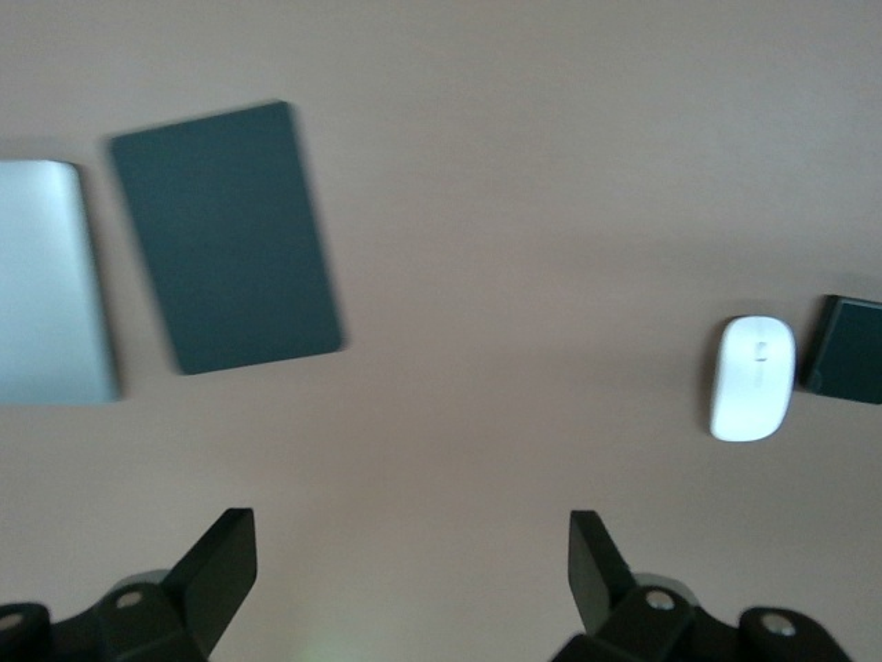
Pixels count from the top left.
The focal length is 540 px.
> For someone standing behind the camera and looking the same way, is the mouse to their right or left?
Right
> Should a stitched panorama frame go on the left or right edge to reveal more space on the side of the gripper opposite the mouse?
Left
> Is a leftward sweep from the image centre the one that risks meeting the phone?
No
